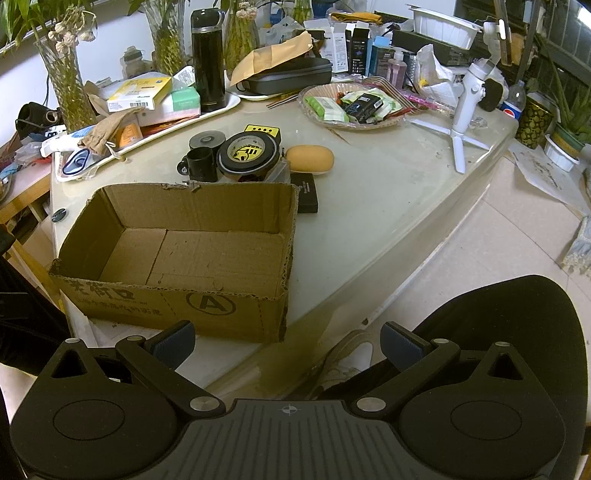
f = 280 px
Prompt: I'd like to know which is nearer the camera: the spot at pixel column 272, row 22 or the orange oval case located at column 310, row 159.
Response: The orange oval case located at column 310, row 159

Prompt: please estimate depth for the open brown cardboard box located at column 186, row 253
Report lengths in millimetres. Roughly is fine.
Response: ~308mm

Prompt: need distance the black-and-yellow tape roll located at column 249, row 155 to the black cylindrical tube located at column 200, row 164
Report lengths in millimetres. Roughly is fine.
Response: ~70mm

